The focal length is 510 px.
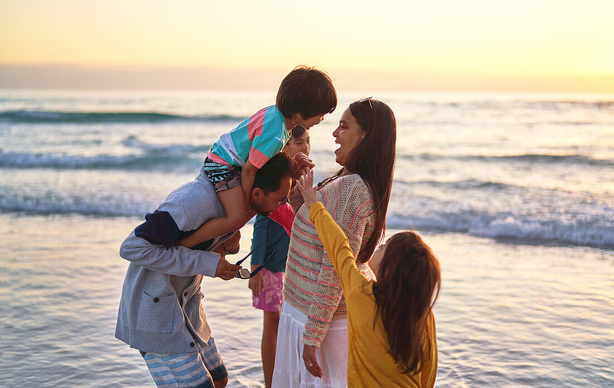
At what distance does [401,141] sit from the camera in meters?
17.7

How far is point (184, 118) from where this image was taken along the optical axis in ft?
74.4

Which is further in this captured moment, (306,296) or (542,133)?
(542,133)

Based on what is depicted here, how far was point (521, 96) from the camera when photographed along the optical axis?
104 ft

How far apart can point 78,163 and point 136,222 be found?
681cm

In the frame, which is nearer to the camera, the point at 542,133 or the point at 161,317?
the point at 161,317

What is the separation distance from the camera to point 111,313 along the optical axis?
4652 millimetres

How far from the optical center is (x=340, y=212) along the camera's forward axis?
6.95 feet

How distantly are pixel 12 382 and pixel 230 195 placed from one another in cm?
248

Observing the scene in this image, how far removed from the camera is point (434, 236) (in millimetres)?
7488

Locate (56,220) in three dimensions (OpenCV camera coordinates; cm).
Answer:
(-397, 42, 805)

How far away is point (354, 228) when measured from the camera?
6.93 ft

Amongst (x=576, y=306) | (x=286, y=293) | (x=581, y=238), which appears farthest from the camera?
(x=581, y=238)

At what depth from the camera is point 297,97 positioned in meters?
2.22

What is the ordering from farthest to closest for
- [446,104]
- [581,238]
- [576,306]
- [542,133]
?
[446,104] > [542,133] > [581,238] > [576,306]

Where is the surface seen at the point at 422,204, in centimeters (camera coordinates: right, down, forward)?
(213, 20, 939)

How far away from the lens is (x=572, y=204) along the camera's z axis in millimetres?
9297

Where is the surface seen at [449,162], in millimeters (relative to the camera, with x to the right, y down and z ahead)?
(4009, -879, 14297)

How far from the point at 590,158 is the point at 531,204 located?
20.1 feet

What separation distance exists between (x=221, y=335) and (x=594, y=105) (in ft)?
87.8

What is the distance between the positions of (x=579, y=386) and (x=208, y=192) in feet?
9.91

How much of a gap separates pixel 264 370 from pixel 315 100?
6.33 ft

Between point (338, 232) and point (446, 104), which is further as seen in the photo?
point (446, 104)
